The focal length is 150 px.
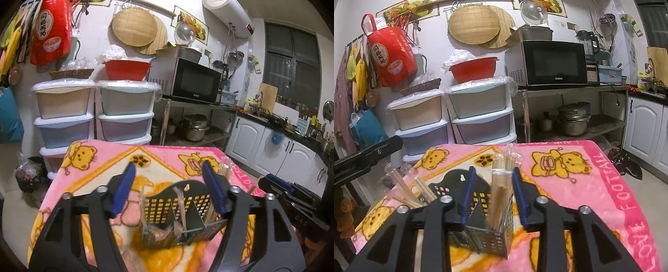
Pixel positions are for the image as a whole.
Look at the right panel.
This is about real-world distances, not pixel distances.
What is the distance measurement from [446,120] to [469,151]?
0.249 meters

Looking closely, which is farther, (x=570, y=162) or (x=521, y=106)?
(x=521, y=106)

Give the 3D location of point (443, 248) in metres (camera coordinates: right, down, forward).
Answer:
(-0.025, 0.052, 0.048)

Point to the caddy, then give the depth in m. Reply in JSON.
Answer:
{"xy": [495, 239], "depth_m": 0.181}

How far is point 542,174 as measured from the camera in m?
0.439

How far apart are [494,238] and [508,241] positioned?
0.043m

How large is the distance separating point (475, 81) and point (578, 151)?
0.568 metres

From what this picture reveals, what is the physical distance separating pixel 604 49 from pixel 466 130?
1.717 metres

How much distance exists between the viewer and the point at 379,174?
92.6 centimetres

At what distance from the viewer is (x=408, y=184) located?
443 millimetres

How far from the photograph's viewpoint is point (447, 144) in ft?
2.348

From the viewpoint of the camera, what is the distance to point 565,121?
954 mm

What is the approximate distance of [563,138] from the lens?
0.947 m

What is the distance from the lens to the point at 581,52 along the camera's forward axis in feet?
2.173

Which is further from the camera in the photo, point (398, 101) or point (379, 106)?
point (379, 106)

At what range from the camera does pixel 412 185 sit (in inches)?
17.21

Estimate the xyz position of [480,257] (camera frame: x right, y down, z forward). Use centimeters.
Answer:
(-3.7, 23.7, 21.0)
